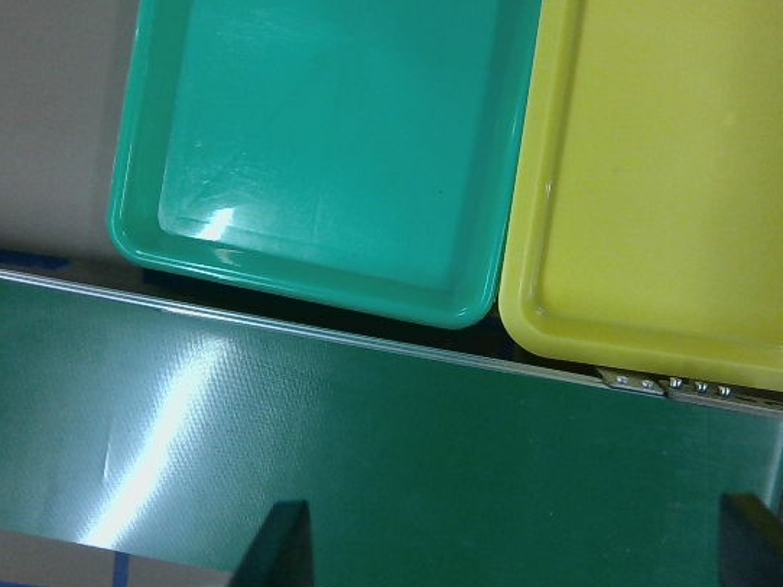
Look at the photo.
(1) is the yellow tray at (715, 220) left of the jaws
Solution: No
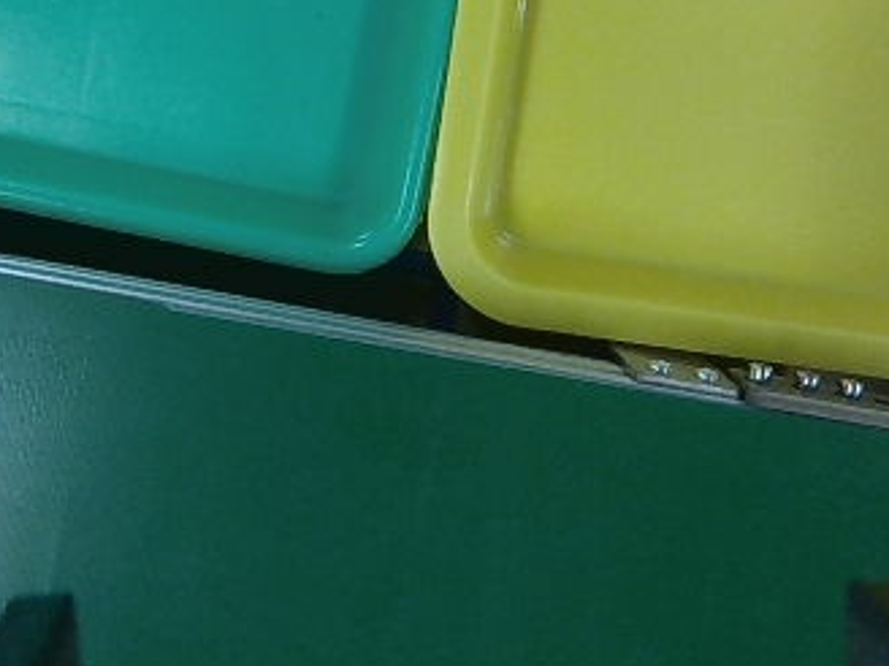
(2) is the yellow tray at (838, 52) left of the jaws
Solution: No
